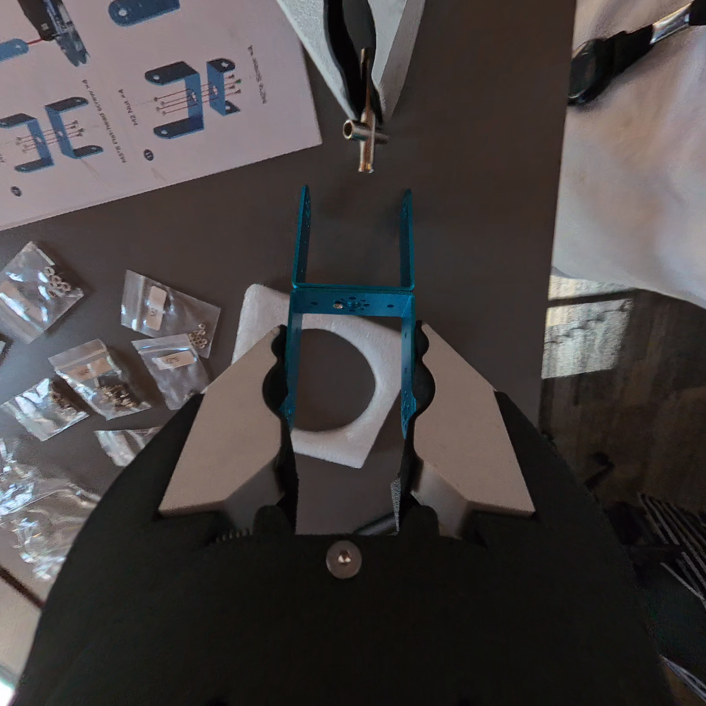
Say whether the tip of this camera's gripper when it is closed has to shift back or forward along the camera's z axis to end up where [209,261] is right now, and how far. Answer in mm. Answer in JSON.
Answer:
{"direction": "forward", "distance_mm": 33}

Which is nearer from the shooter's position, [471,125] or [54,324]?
[471,125]

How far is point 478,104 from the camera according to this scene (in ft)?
0.485

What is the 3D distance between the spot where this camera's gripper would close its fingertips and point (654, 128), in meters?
0.200

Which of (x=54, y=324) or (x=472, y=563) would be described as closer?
(x=472, y=563)

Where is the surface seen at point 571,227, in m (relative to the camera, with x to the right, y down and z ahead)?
(0.159, -0.092, 0.216)

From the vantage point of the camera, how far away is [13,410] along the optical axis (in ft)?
0.790

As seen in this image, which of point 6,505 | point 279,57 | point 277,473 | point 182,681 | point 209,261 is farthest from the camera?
point 6,505

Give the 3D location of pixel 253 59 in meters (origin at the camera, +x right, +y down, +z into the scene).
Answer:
(-0.048, -0.141, 0.142)

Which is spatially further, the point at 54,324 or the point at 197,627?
the point at 54,324

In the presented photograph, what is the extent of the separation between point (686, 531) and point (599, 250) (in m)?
1.828

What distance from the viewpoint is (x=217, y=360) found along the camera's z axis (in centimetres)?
21.6

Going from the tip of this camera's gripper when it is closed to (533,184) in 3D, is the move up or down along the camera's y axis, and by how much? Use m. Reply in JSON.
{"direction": "up", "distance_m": 0.078}

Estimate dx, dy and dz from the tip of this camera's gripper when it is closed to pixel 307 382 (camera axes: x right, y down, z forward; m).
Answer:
(-0.033, 0.037, 0.069)

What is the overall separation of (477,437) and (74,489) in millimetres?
372

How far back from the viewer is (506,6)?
0.132m

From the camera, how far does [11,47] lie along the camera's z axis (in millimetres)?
141

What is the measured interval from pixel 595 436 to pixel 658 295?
31.73 inches

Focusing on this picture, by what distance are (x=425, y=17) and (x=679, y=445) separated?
8.155 feet

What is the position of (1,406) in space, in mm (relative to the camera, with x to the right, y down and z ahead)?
(-285, 43, 240)

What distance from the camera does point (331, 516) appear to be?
28.6 cm

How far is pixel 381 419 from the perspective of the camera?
0.222 meters

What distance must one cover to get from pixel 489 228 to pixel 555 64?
0.074 m

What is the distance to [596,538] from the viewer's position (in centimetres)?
5.6

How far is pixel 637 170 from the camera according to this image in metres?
0.171

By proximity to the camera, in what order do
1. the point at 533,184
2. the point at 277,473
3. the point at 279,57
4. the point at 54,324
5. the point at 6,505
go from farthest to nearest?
1. the point at 6,505
2. the point at 54,324
3. the point at 533,184
4. the point at 279,57
5. the point at 277,473

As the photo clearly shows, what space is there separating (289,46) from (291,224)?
0.255 ft
